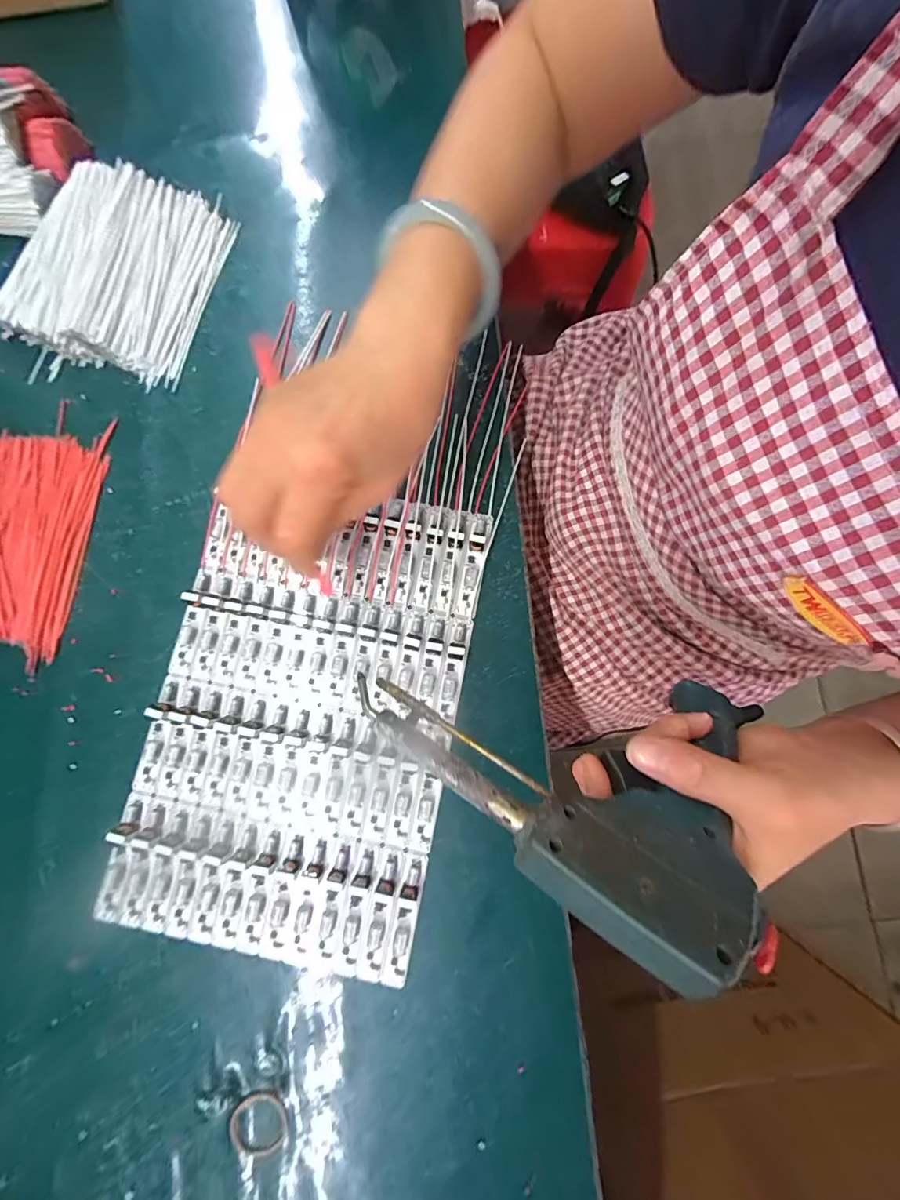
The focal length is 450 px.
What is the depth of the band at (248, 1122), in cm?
25.2
